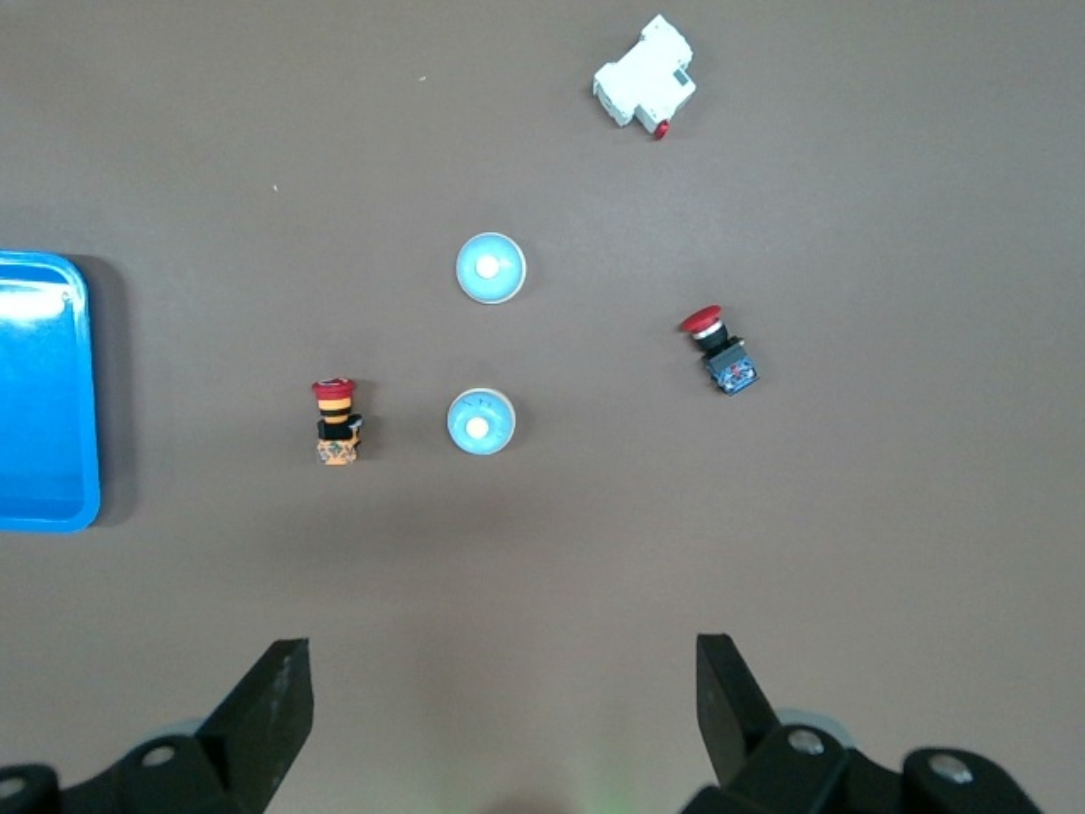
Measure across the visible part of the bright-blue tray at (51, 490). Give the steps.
True size ≈ 26.1 cm
Edges: (50, 255), (50, 531)
Size in pixels = 531 − 255 = 276 px
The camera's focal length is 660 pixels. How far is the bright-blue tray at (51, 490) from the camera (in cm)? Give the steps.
Distance from the camera = focal length × true size / size in pixels = 660 × 26.1 / 276 = 62.4 cm
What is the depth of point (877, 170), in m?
0.59
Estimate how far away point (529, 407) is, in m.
0.63
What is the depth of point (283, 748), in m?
0.13
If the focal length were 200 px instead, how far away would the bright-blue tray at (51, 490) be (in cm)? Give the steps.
Distance from the camera = focal length × true size / size in pixels = 200 × 26.1 / 276 = 18.9 cm
